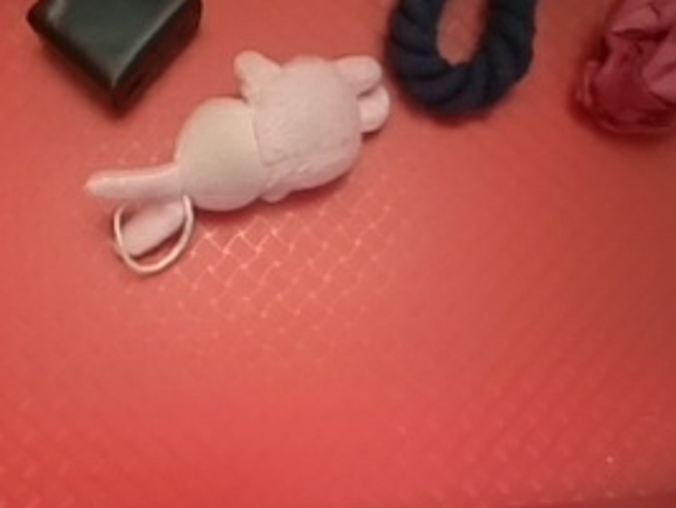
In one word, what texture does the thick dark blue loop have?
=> Twisted
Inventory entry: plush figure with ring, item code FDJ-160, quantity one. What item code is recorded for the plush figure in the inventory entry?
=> The recorded item code is FDJ-160.
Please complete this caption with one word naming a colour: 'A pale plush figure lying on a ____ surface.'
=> Red
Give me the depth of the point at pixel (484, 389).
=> 30.2 centimeters
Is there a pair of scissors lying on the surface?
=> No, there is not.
